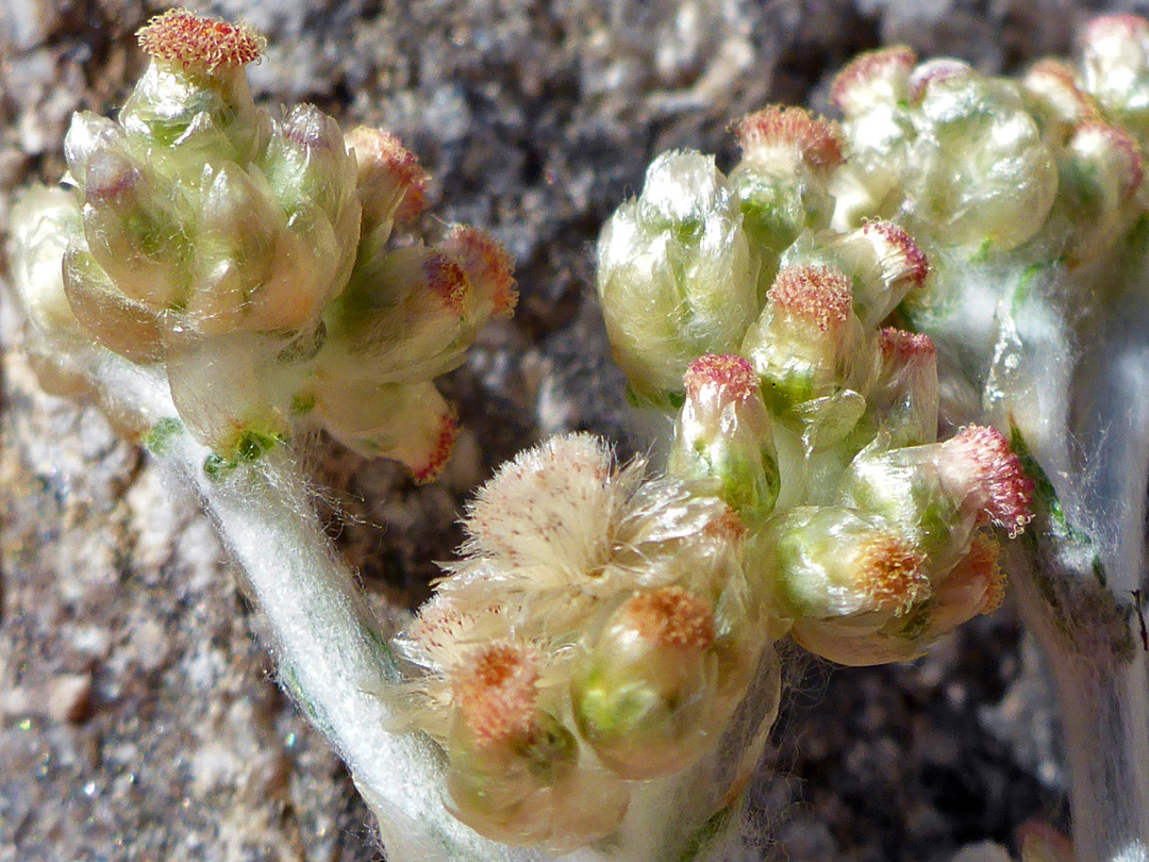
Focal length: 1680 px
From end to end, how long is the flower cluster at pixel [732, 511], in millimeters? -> 11 millimetres
